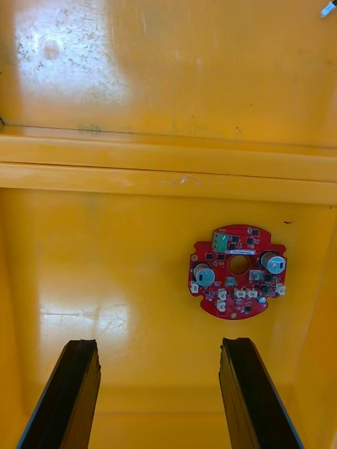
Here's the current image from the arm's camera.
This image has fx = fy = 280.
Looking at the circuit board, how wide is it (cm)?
Around 9.0 cm

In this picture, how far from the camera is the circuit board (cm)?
Around 25.8 cm

